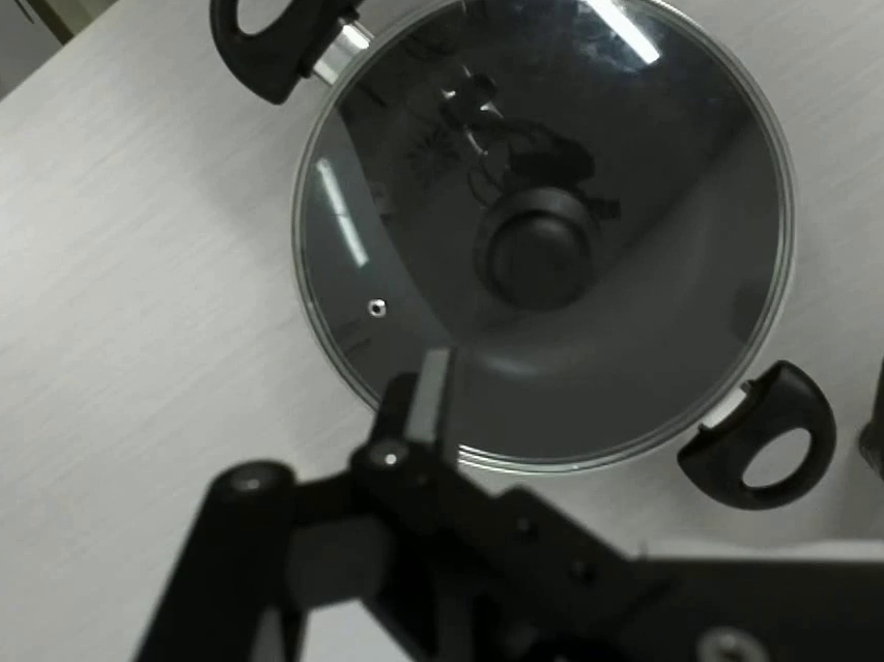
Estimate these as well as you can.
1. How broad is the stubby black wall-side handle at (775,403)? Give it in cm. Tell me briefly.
Edge to edge, the stubby black wall-side handle at (775,403) spans 6 cm.
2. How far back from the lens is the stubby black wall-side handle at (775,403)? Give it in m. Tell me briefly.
Along the camera's viewing axis, the stubby black wall-side handle at (775,403) is 0.39 m out.
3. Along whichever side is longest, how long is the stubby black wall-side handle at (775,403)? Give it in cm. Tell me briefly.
At its longest, the stubby black wall-side handle at (775,403) measures roughly 8 cm.
